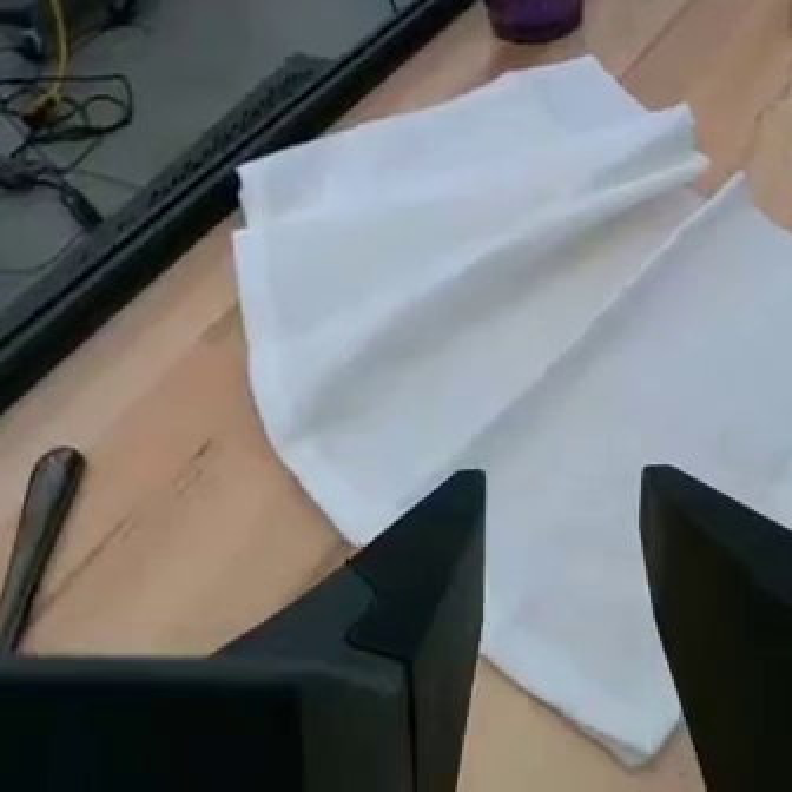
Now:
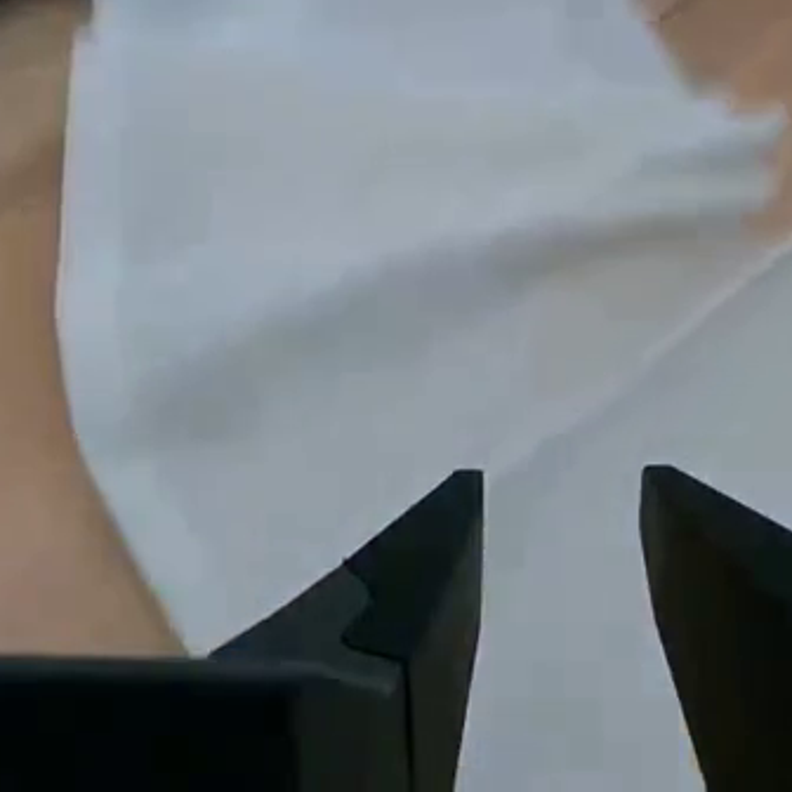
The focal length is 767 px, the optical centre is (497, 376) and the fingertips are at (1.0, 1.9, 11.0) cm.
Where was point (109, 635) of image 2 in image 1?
[309, 550]
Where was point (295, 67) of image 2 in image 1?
[368, 203]
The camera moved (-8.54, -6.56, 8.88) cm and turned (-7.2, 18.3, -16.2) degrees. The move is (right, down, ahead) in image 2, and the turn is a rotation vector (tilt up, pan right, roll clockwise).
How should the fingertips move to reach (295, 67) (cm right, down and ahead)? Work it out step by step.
In image 1: (368, 203)
Lens distortion: small
Corrected for the turn = (368, 203) rotated by (7.2, -18.3, 16.2) degrees = (163, 2)
Disparity in x = 163 - 295 = -132 px
Pixels from centre = 163 - 497 = -334 px
Depth = (focal length × move right - pixels from centre × move ahead) / disparity = (767 × (-8.54) - (-334) × 8.88) / (-132) = (-6550.18 - (-2965.92)) / (-132) = -3584.26 / (-132) = 27.2 cm
Right of the camera = (x - centre x) × depth / focal length = (295 - 497) × 27.2 / 767 = -7.2 cm
Down from the camera = (y - centre y) × depth / focal length = (67 - 376) × 27.2 / 767 = -11.0 cm
From the fingertips = (right, down, depth) - fingertips = (-7.2, -11.0, 27.2) - (1.0, 1.9, 11.0) = (-8.2, -12.9, 16.2) cm
Between the fingers? no
